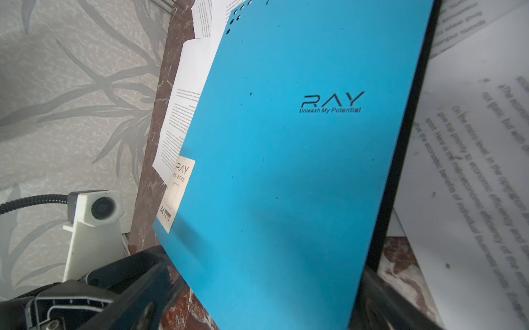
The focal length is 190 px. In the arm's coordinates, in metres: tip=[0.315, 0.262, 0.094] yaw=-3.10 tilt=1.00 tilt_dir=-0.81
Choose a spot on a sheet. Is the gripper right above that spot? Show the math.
Sheet: pixel (461, 203)
Going straight down, the gripper lands at: (281, 264)
Offset right in the image ≈ 0.079 m
Offset up in the image ≈ 0.032 m
Image right, in the arm's axes = (cos(yaw), sin(yaw)) = (cos(-3.10), sin(-3.10)) = (-0.999, -0.042)
Image up, in the arm's axes = (-sin(yaw), cos(yaw)) = (0.042, -0.999)
Move = offset right × image right + offset up × image up = 0.079 × (-0.999, -0.042) + 0.032 × (0.042, -0.999) = (-0.078, -0.035) m
New position = tip + move = (0.315, 0.262) + (-0.078, -0.035) = (0.237, 0.227) m
Length of the move = √((-0.078)² + (-0.035)²) = 0.085 m
Lined up (within 0.02 m)? 0.085 ≥ 0.02, so no
